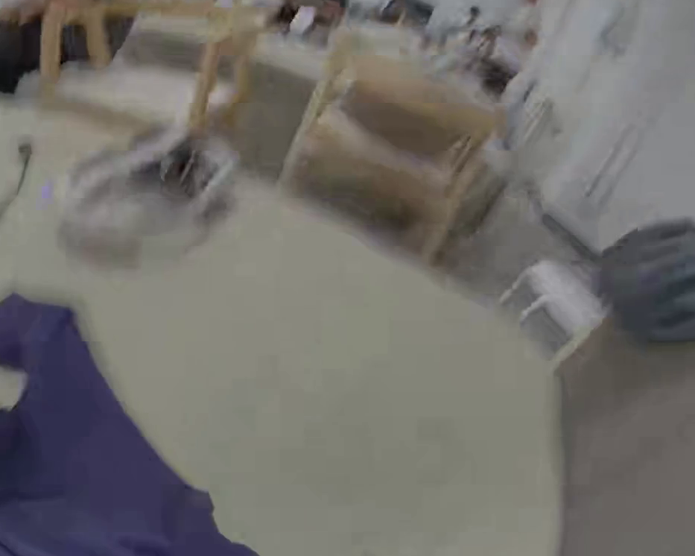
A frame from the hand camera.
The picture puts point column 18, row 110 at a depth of 77 centimeters.
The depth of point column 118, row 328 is 43 centimeters.
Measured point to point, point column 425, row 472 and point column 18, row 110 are 112 centimeters apart.
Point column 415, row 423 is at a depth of 52 centimeters.
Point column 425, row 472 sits 47 centimeters from the camera.
